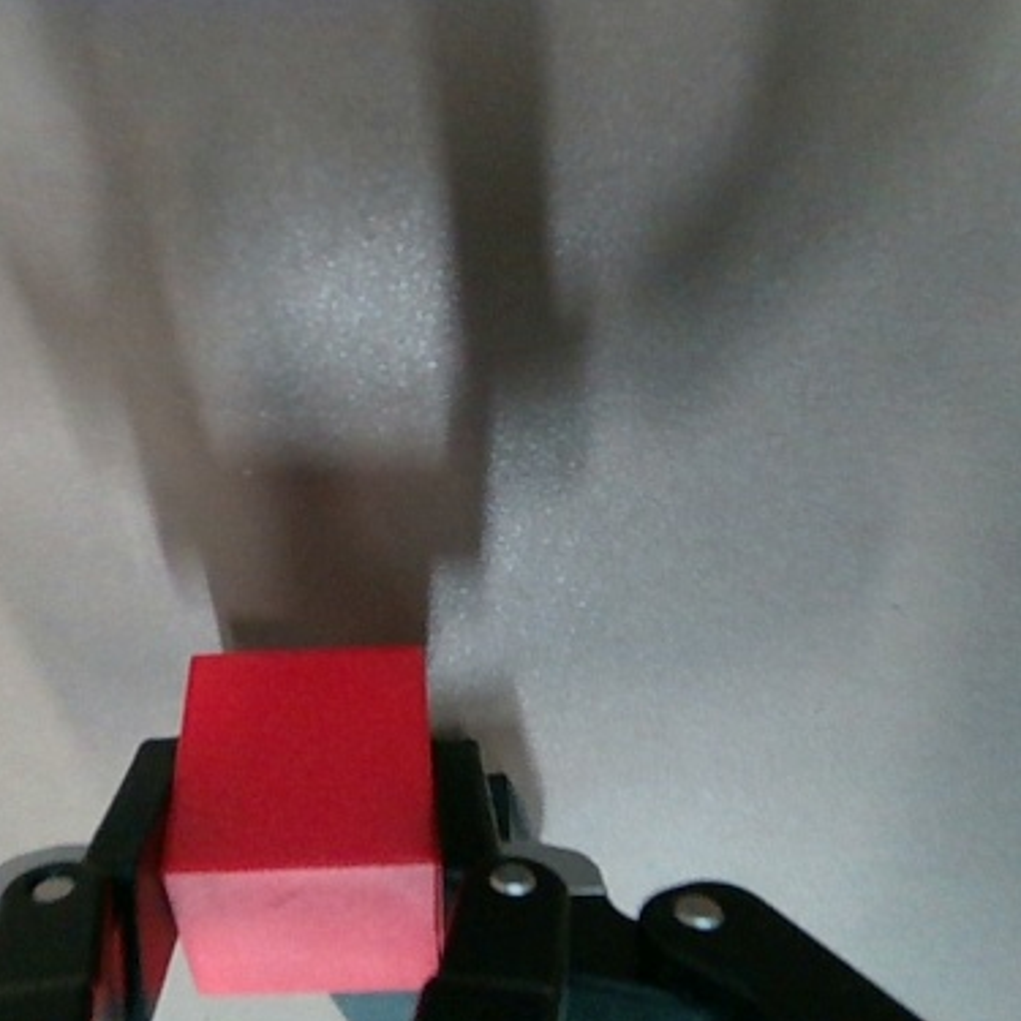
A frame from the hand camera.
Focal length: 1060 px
From this photo, how wide is the red cube? [m]
=> 0.034
